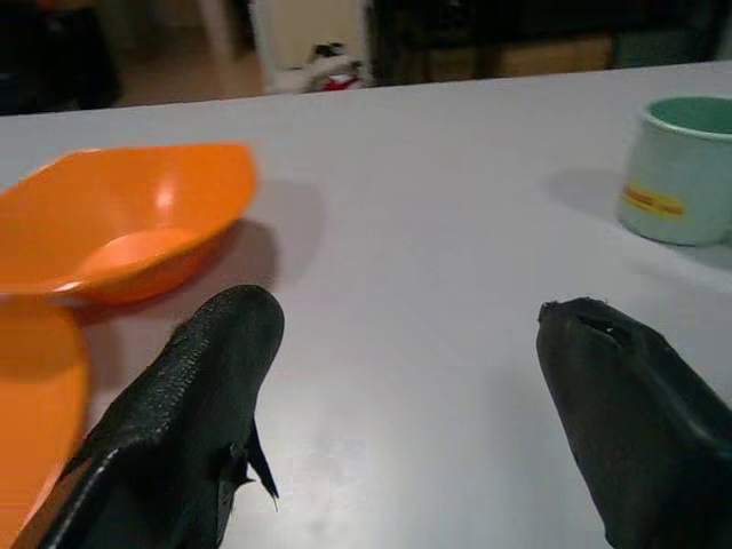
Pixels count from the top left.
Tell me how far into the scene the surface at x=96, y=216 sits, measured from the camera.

14.4 inches

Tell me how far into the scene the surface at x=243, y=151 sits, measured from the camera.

13.5 inches

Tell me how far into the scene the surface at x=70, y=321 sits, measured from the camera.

10.9 inches

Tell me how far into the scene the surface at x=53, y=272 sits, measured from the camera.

13.0 inches

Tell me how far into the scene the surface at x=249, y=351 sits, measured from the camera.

3.3 inches

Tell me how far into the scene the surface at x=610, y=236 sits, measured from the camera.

13.7 inches

